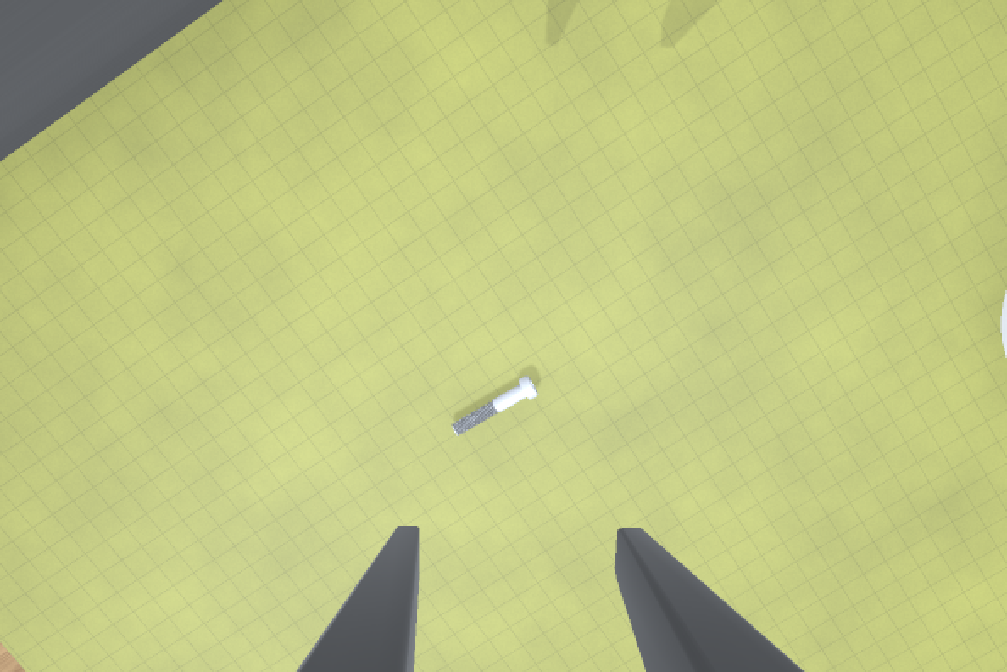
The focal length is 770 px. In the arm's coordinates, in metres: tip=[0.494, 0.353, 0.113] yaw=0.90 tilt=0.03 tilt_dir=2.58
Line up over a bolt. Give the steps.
Bolt: pixel (497, 406)
Going straight down, the gripper lands at: (481, 331)
Gap right in the picture ~ 0.007 m
Gap up in the picture ~ -0.030 m
Picture right, in the arm's axes = (cos(yaw), sin(yaw)) = (cos(0.90), sin(0.90)) = (0.622, 0.783)
Picture up, in the arm's axes = (-sin(yaw), cos(yaw)) = (-0.783, 0.622)
Move = gap right * picture right + gap up * picture up = 0.007 * (0.622, 0.783) + (-0.030) * (-0.783, 0.622) = (0.028, -0.013) m
New position = tip + move = (0.494, 0.353) + (0.028, -0.013) = (0.522, 0.340) m
Distance to move = sqrt(0.028**2 + (-0.013)**2) = 0.031 m
Lined up before the move (within 0.02 m)? 0.031 >= 0.02, so no
